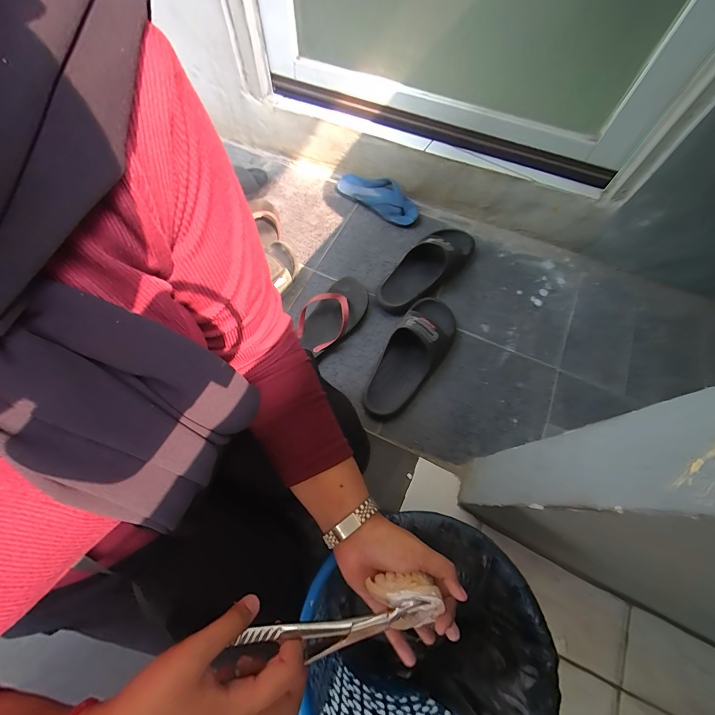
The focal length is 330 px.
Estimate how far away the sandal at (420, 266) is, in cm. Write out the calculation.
Opposite edges: (379, 306), (468, 233)
Actual size ≈ 26.8 cm
Apparent size = √((468 - 379)² + (306 - 233)²) = 115 px
Distance from the camera = focal length × actual size / apparent size = 330 × 26.8 / 115 = 76.9 cm
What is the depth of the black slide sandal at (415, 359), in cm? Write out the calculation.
Opposite edges: (446, 304), (371, 418)
Actual size ≈ 27.9 cm
Apparent size = √((446 - 371)² + (418 - 304)²) = 136 px
Distance from the camera = focal length × actual size / apparent size = 330 × 27.9 / 136 = 67.7 cm
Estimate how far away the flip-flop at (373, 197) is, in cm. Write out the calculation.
Opposite edges: (343, 175), (418, 218)
Actual size ≈ 23.3 cm
Apparent size = √((418 - 343)² + (218 - 175)²) = 86 px
Distance from the camera = focal length × actual size / apparent size = 330 × 23.3 / 86 = 89.4 cm
